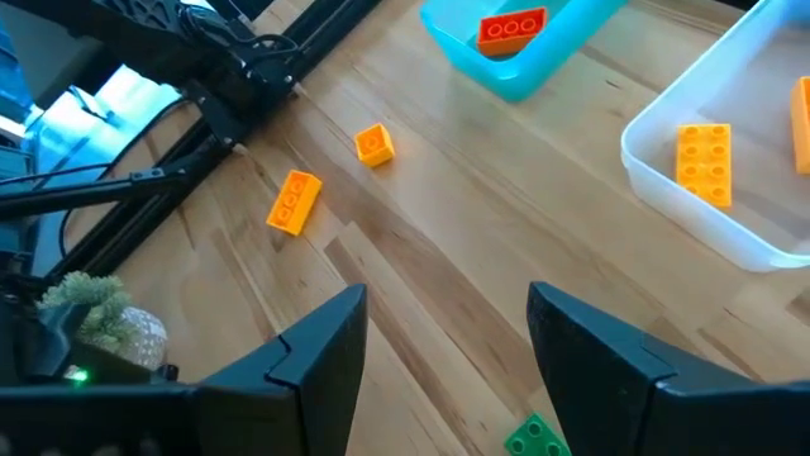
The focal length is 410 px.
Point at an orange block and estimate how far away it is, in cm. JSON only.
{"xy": [372, 139], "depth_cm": 41.9}
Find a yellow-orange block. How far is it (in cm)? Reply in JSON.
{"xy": [287, 215], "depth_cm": 42.8}
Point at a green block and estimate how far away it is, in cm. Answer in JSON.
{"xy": [529, 438], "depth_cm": 27.2}
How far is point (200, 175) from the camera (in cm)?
53.2
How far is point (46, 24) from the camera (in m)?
0.724
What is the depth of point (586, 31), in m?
0.374
